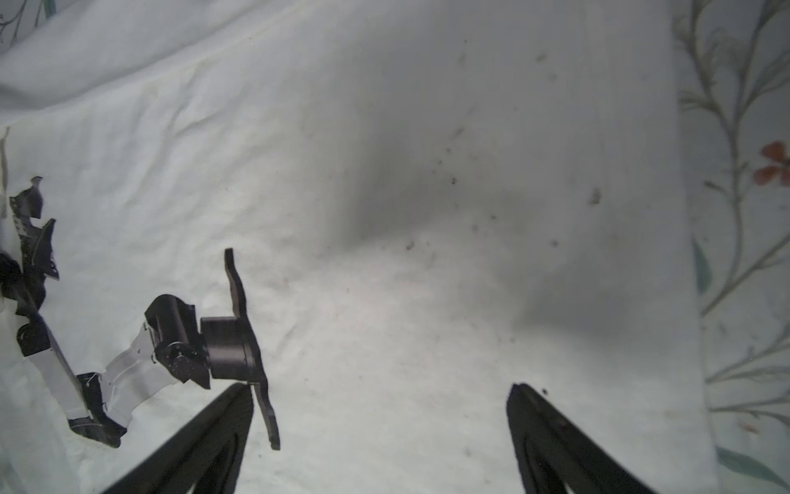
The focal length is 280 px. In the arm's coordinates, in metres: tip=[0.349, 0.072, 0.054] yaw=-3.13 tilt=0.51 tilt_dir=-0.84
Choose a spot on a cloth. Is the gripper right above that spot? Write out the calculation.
Cloth: at (424, 158)
Spot straight below the gripper: (408, 343)
Offset right in the image ≈ 0.007 m
Offset up in the image ≈ 0.081 m
Image right, in the arm's axes = (cos(yaw), sin(yaw)) = (cos(-3.13), sin(-3.13)) = (-1.000, -0.012)
Image up, in the arm's axes = (-sin(yaw), cos(yaw)) = (0.012, -1.000)
Move = offset right × image right + offset up × image up = 0.007 × (-1.000, -0.012) + 0.081 × (0.012, -1.000) = (-0.006, -0.081) m
Target = tip + move = (0.349, 0.072) + (-0.006, -0.081) = (0.343, -0.009) m
Length of the move = √((-0.006)² + (-0.081)²) = 0.081 m
Lined up (within 0.02 m)? 0.081 ≥ 0.02, so no
